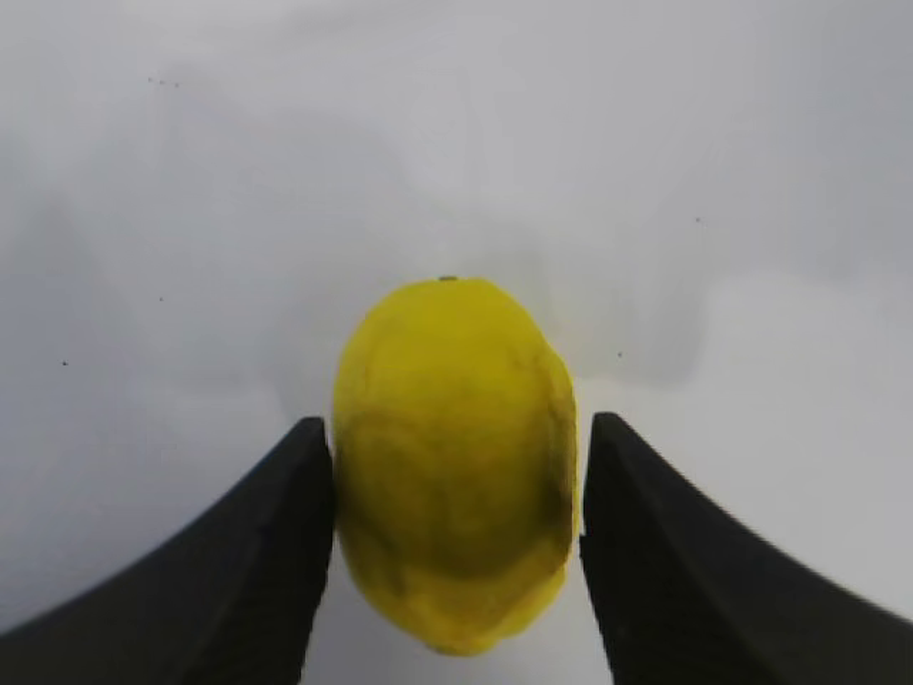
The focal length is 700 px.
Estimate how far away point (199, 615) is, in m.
0.066
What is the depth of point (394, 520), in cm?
11.1
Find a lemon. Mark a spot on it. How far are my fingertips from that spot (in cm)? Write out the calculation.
Where the fingertips would meet: at (452, 462), depth: about 12.1 cm
Lemon: at (454, 413), depth: about 10.7 cm
Forward = object depth - fingertip depth = 10.7 - 12.1 = -1.4 cm
Right of the fingertips: about 0.0 cm
Down from the fingertips: about -1.1 cm
Straight-line distance = sqrt(forward^2 + right^2 + down^2) = sqrt((-1.4)^2 + 0.0^2 + (-1.1)^2) = 1.8 cm
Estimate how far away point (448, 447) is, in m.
0.107
